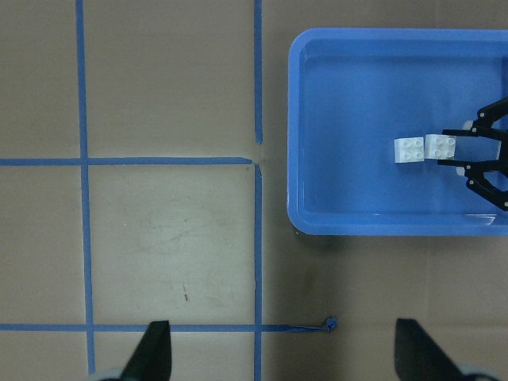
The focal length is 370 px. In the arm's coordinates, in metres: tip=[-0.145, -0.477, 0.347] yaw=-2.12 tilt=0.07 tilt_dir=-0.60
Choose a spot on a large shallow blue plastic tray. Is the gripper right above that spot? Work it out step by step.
Large shallow blue plastic tray: at (367, 87)
Where the gripper would land: (266, 222)
Offset right in the picture: about 0.139 m
Offset up in the picture: about 0.180 m
Picture right, in the arm's axes = (cos(yaw), sin(yaw)) = (cos(-2.12), sin(-2.12)) = (-0.522, -0.853)
Picture up, in the arm's axes = (-sin(yaw), cos(yaw)) = (0.853, -0.522)
Move = offset right * picture right + offset up * picture up = 0.139 * (-0.522, -0.853) + 0.180 * (0.853, -0.522) = (0.081, -0.213) m
New position = tip + move = (-0.145, -0.477) + (0.081, -0.213) = (-0.064, -0.690) m
Length of the move = sqrt(0.081^2 + (-0.213)^2) = 0.228 m
Lined up (within 0.02 m)? 0.228 >= 0.02, so no
